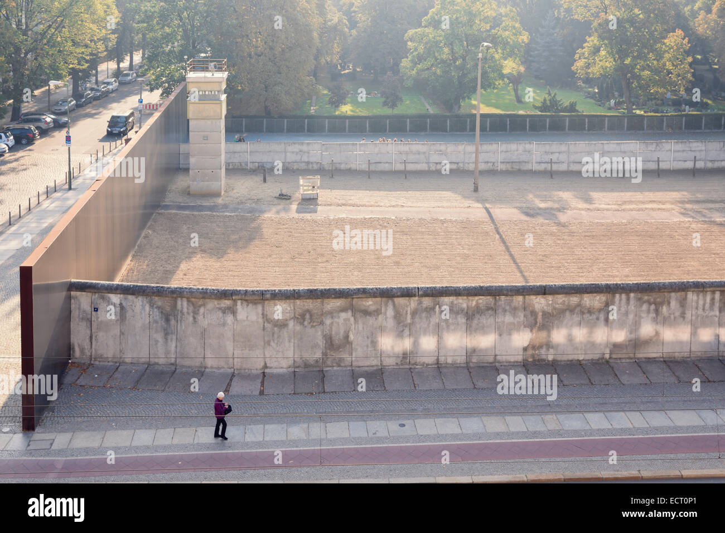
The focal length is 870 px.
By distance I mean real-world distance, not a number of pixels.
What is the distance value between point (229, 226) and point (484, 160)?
19.9m

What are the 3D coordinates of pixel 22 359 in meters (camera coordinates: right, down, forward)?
(-8.69, 2.39, 22.28)

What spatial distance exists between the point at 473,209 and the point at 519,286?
21.8 metres

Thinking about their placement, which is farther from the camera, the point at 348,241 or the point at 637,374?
the point at 348,241

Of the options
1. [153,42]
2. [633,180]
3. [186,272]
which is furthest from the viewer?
[153,42]

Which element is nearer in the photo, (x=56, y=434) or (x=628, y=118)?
(x=56, y=434)

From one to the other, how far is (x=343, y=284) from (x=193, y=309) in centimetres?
1048

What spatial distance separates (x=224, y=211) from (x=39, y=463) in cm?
2674

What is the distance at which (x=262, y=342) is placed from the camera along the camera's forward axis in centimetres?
2477

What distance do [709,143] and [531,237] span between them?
21324 millimetres

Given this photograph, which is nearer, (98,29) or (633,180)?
(633,180)

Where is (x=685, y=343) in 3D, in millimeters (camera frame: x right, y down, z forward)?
(9651, 2311, 26062)

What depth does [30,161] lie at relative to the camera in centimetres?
5659

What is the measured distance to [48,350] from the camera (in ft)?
76.5

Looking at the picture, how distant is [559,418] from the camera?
2280 cm

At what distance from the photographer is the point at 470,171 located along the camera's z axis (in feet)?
184

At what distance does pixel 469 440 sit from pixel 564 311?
19.0 ft

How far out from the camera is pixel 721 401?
23844 mm

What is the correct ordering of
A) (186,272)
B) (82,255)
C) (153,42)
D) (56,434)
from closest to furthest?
1. (56,434)
2. (82,255)
3. (186,272)
4. (153,42)

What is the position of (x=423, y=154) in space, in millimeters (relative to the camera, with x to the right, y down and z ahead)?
(3866, -7179, 55656)

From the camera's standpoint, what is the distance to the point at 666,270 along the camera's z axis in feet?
121

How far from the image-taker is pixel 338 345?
982 inches

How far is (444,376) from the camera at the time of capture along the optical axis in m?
24.8
